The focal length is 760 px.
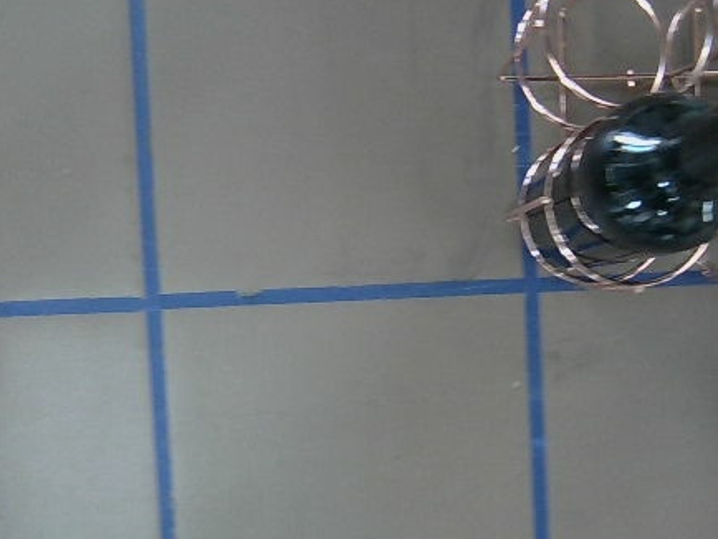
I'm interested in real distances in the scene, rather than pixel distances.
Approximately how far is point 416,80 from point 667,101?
20.0 centimetres

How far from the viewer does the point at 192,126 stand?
1.616ft

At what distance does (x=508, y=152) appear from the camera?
0.492 m

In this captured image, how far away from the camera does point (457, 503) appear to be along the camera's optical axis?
495 millimetres

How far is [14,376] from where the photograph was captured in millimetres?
495

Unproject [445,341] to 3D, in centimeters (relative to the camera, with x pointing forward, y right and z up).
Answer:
(49.4, 5.6, -4.7)

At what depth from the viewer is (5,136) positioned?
0.493 meters

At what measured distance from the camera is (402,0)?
49.1cm

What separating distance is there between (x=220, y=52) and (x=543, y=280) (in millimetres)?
253

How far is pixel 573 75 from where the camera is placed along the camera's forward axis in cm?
49.1

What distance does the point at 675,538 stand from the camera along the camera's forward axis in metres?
0.495

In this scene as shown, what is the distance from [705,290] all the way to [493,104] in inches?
7.20

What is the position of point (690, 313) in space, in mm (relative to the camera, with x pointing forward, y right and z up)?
(493, 216, -29)

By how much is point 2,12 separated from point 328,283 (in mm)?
268

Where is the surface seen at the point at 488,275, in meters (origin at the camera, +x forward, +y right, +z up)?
(0.493, 0.084, -0.004)

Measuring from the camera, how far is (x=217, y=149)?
0.493m

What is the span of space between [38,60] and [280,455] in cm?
29.6

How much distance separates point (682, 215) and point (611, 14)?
21.8cm
